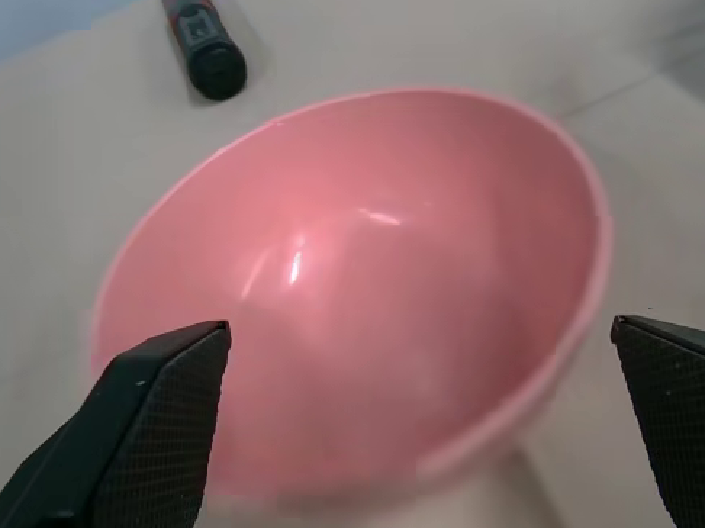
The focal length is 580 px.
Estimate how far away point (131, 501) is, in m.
0.063
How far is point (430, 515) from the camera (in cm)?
15.3
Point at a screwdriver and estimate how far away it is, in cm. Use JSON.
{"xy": [202, 44], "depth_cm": 35.7}
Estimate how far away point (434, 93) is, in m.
0.193
